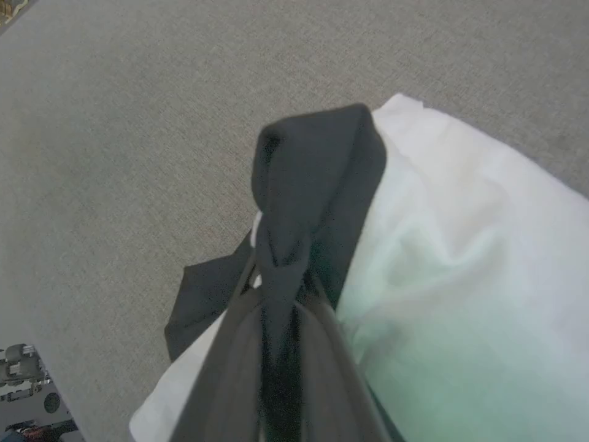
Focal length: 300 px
(1) Compute the depth of the surface at <138, 187> in camera coordinates. Tell me briefly.
Solution: About 16.9 cm from the camera.
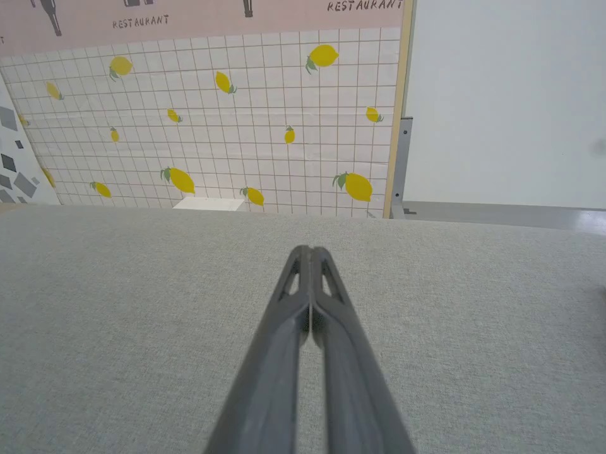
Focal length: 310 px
(2) Compute the depth of the surface at <184, 298> in camera coordinates. Tell me briefly.
Solution: About 29.9 cm from the camera.
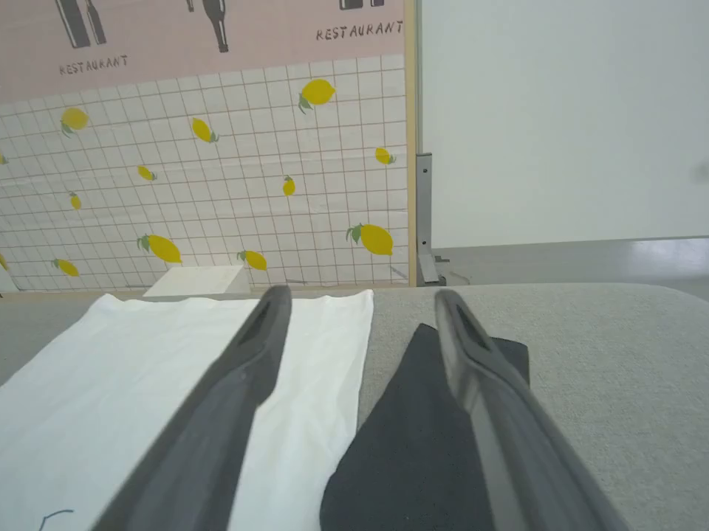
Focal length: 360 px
(3) Compute the depth of the lemon-patterned tiled wall at <209, 185> in camera coordinates. Tell me briefly.
Solution: About 89.9 cm from the camera.
